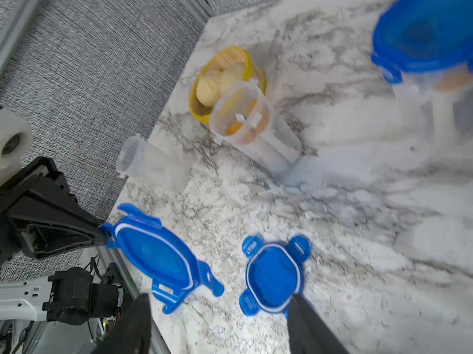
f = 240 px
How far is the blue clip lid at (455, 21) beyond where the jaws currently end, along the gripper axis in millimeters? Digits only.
148
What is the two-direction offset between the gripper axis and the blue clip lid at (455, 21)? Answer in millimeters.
174 right, then 99 up
